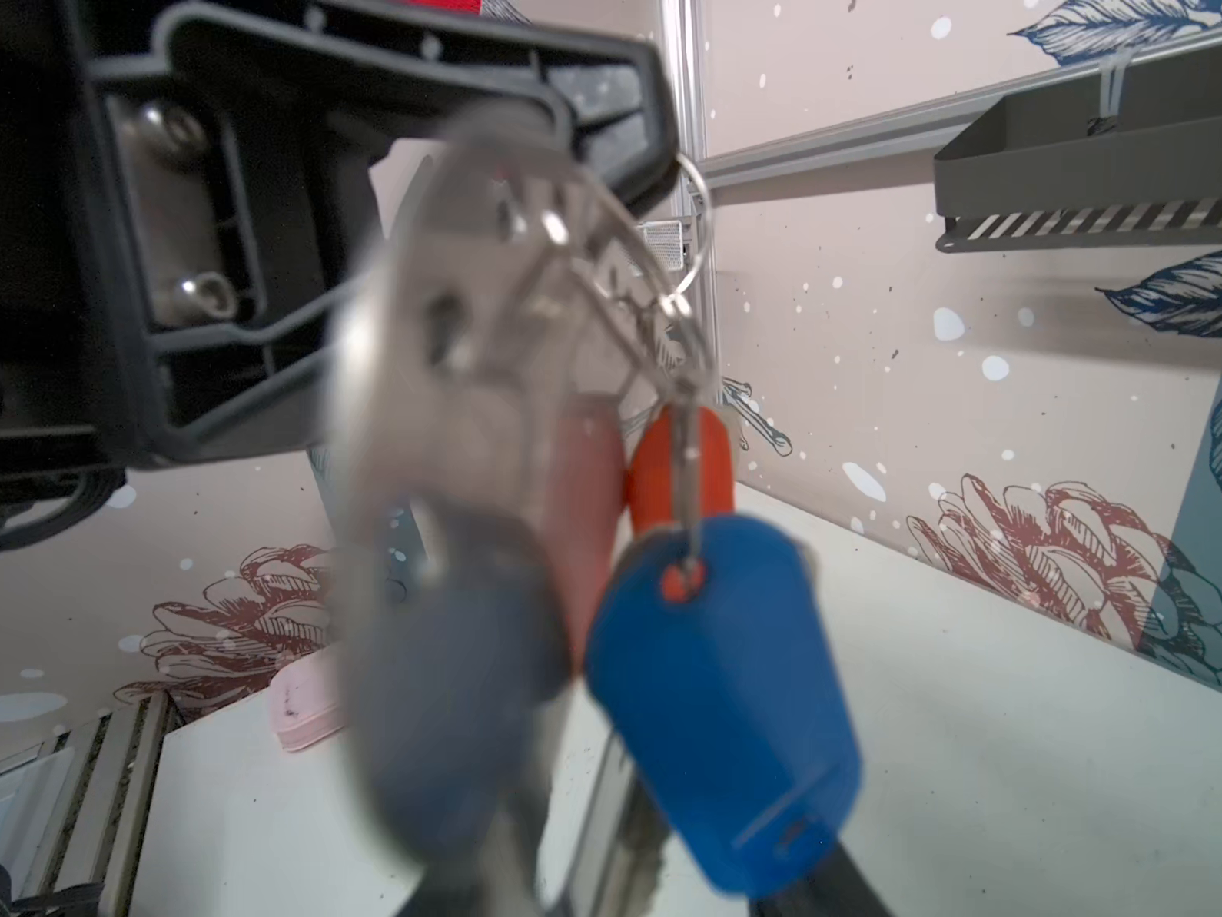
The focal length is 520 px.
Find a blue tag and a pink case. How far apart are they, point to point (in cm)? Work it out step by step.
Blue tag: pixel (763, 728), depth ≈ 6.4 cm
Pink case: pixel (307, 719), depth ≈ 44.1 cm
Difference across the image ≈ 35.0 cm
Depth difference = 44.1 - 6.4 = 37.7 cm
Total distance = √(difference across the image² + depth difference²) = √(35.0² + 37.7²) = 51.4 cm
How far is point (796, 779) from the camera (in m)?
0.06
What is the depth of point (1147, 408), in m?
0.43
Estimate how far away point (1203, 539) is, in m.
0.42
